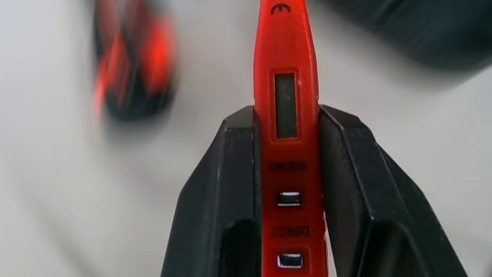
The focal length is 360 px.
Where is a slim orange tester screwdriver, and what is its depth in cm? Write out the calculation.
Position in the image: (287, 104)
Edges: (254, 87), (317, 84)
Apparent size = √((317 − 254)² + (87 − 84)²) = 63 px
Actual size ≈ 1.5 cm
Depth = focal length × actual size / apparent size = 360 × 1.5 / 63 = 8.6 cm
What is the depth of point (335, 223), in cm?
7.4
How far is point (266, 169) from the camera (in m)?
0.086
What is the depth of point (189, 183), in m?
0.070
